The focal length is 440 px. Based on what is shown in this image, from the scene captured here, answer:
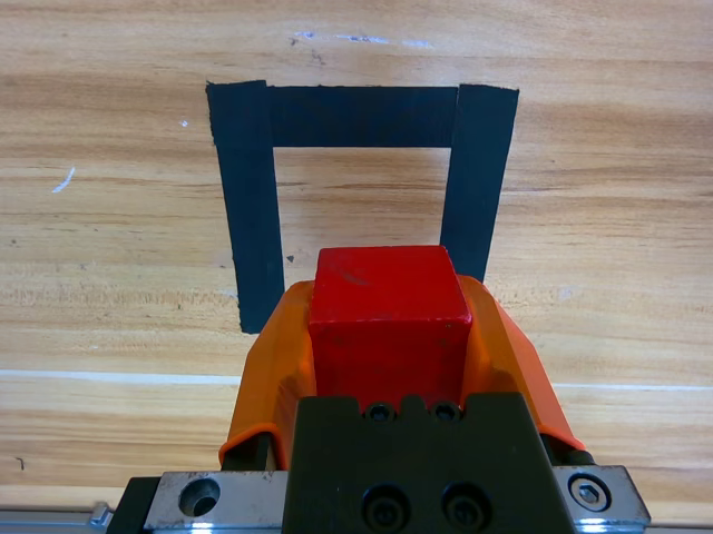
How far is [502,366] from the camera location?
3.87 inches

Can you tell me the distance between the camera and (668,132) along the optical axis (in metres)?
0.15

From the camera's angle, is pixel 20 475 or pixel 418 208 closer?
pixel 418 208

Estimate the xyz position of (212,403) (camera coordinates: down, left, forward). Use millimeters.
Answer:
(66, 71, 217)

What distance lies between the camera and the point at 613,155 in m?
0.15

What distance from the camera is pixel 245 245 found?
0.566 ft

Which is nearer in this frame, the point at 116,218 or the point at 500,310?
the point at 500,310

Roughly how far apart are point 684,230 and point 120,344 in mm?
241

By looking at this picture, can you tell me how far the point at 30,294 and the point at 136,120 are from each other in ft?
0.32

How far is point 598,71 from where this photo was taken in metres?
0.14

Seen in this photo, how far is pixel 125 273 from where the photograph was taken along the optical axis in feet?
0.59

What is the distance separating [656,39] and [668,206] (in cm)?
6.0

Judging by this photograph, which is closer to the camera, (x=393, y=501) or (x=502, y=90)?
(x=393, y=501)

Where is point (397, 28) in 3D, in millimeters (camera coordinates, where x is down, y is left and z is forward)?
(-75, -13, 134)

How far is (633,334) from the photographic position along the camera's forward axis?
7.52 inches

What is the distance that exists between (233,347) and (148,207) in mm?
72

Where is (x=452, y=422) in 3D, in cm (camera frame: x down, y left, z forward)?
(2.4, -1.5, 6.8)

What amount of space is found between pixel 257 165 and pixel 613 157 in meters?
0.12

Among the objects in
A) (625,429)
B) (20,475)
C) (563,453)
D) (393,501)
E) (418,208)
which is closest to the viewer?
(393,501)

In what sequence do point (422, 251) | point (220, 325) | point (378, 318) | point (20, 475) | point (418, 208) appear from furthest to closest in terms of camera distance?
point (20, 475) → point (220, 325) → point (418, 208) → point (422, 251) → point (378, 318)

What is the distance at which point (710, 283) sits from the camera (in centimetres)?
17.7

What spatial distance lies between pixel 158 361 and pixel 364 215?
0.397 ft

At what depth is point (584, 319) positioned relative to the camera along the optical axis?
0.19 m
